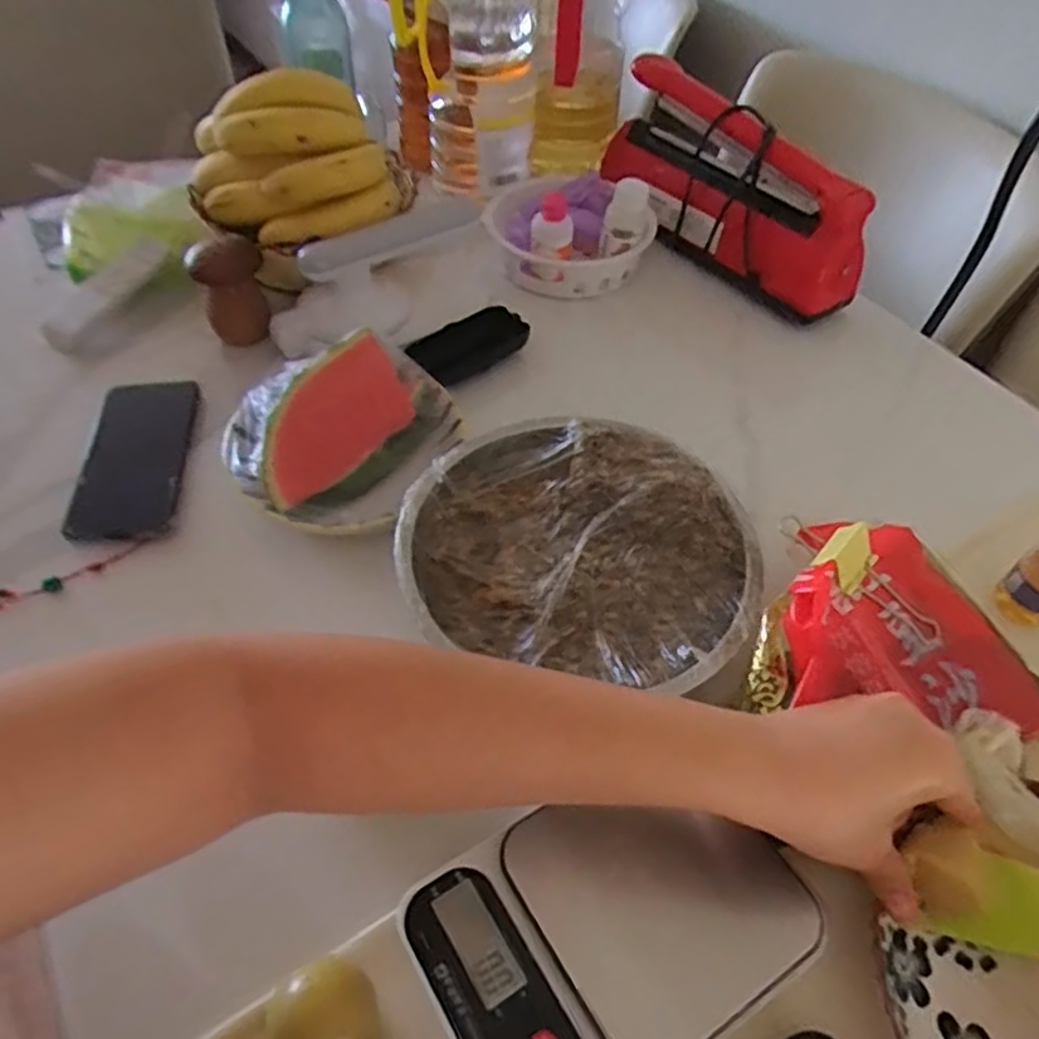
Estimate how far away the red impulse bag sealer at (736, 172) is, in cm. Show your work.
Edge pixels: (621, 125), (862, 274)
True span across the line of sight ≈ 27.2 cm
Apparent span = √((862 − 621)² + (274 − 125)²) = 283 px
Focal length ≈ 750 px
Depth = focal length × true span / apparent span = 750 × 27.2 / 283 = 72.1 cm
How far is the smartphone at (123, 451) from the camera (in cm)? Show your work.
Edge pixels: (149, 383), (114, 542)
True span across the line of sight ≈ 13.0 cm
Apparent span = √((149 − 114)² + (542 − 383)²) = 163 px
Depth = focal length × true span / apparent span = 750 × 13.0 / 163 = 59.8 cm
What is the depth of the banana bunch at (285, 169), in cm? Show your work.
Edge pixels: (191, 189), (402, 189)
True span across the line of sight ≈ 19.3 cm
Apparent span = 402 − 191 = 211 px
Depth = focal length × true span / apparent span = 750 × 19.3 / 211 = 68.6 cm
